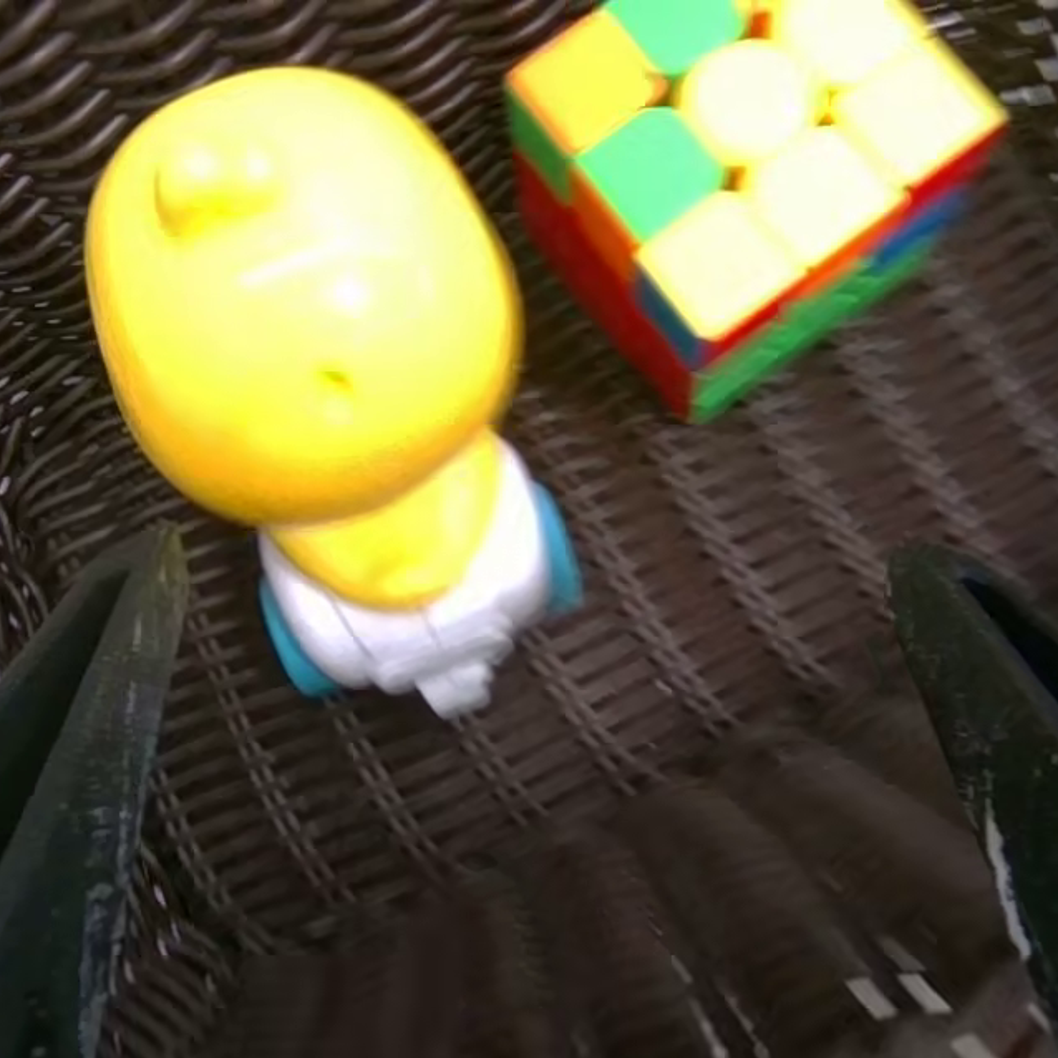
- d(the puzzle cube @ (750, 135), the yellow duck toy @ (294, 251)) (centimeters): 9.1
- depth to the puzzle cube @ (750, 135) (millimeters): 165
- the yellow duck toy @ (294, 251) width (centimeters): 4.7
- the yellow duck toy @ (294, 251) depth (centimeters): 10.9
